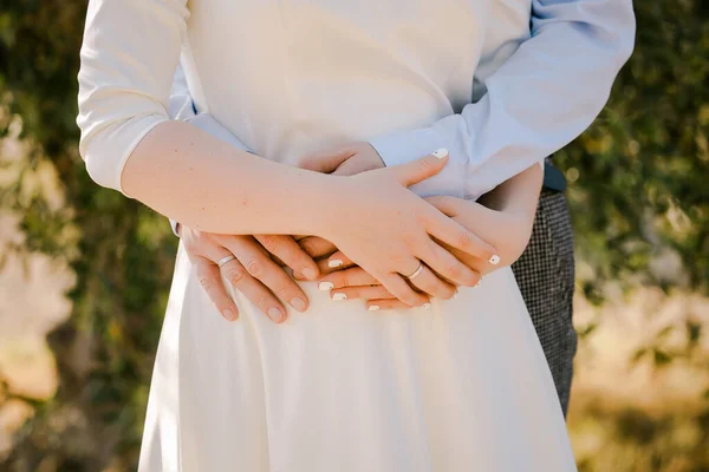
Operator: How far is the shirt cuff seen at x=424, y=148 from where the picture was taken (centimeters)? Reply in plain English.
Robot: In this image, the depth of the shirt cuff seen at x=424, y=148 is roughly 116.2 centimeters.
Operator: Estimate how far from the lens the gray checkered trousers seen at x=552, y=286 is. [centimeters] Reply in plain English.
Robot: The depth of the gray checkered trousers seen at x=552, y=286 is 142.0 centimeters.
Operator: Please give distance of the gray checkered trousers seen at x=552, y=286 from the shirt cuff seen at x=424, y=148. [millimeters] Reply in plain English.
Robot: Straight-line distance, the gray checkered trousers seen at x=552, y=286 to the shirt cuff seen at x=424, y=148: 336 millimeters.
